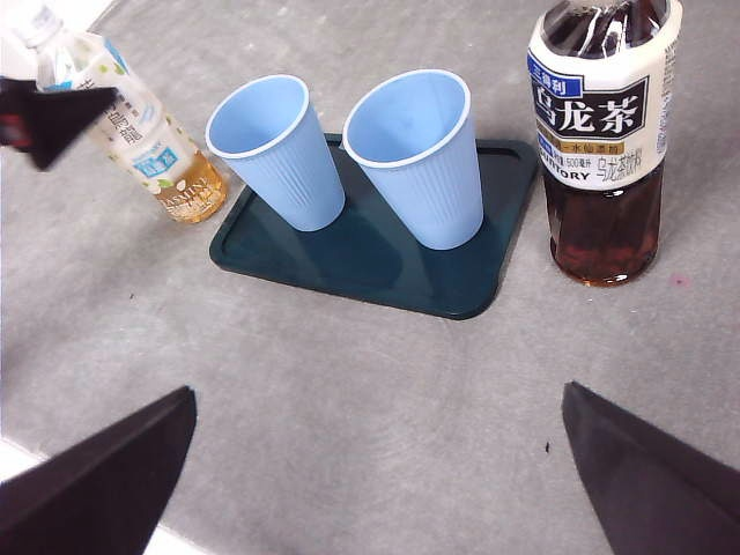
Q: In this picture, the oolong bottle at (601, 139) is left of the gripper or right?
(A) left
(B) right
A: B
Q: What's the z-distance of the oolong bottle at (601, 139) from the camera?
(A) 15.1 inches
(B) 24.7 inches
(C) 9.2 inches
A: C
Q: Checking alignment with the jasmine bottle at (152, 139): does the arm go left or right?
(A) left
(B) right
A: A
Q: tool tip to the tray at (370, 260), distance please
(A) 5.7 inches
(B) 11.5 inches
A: B
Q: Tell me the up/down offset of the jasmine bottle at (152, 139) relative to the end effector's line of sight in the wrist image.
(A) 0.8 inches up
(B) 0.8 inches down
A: A
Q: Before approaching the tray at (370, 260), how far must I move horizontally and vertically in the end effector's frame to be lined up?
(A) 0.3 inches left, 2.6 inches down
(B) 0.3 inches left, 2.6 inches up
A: A
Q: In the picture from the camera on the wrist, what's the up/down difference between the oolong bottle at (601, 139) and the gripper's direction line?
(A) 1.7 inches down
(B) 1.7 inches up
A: B
